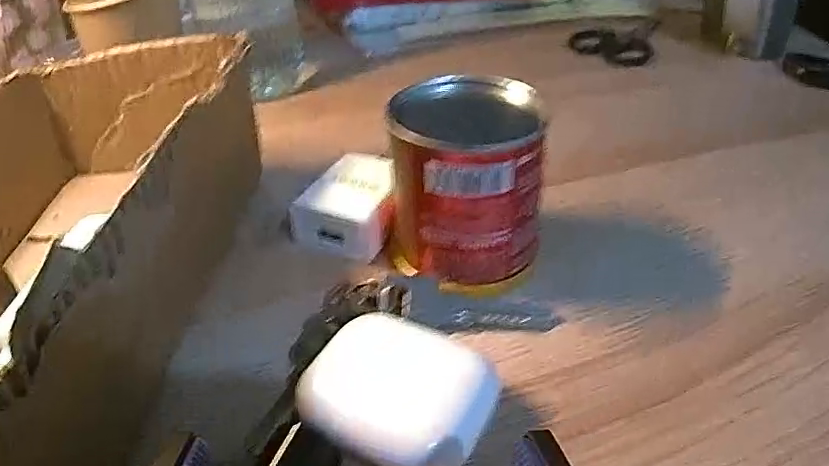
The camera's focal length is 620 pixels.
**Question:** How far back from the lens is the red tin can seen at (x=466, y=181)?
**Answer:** 18.7 cm

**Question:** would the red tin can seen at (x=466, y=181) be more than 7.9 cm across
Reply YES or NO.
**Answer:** NO

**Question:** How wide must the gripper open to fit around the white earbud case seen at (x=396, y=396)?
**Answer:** 5.2 cm

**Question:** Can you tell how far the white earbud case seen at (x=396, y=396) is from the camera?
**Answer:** 16.2 cm

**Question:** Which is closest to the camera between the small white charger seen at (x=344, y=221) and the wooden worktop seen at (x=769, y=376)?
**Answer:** The wooden worktop

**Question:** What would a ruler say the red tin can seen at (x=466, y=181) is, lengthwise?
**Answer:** 7.6 cm

